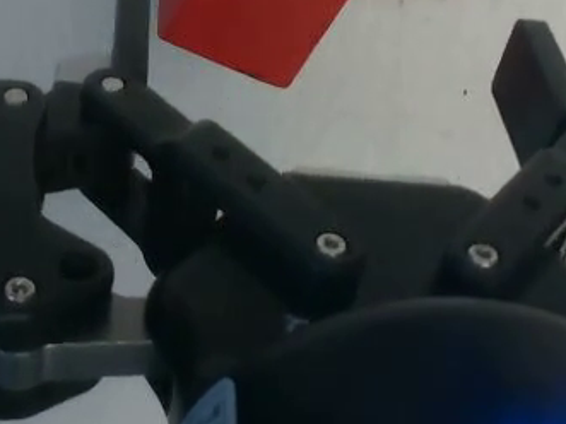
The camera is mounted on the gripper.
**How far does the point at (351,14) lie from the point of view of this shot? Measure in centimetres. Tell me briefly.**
About 45.6 cm from the camera.

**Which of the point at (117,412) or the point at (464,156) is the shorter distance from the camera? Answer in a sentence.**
The closer one is the point at (464,156).

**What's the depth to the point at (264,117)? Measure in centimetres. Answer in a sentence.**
I'd estimate 48.7 cm.

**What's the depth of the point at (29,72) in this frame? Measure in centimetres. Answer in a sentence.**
It's about 46.3 cm away.

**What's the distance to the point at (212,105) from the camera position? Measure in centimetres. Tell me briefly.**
Somewhere near 48.2 cm.

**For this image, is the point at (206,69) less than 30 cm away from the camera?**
no

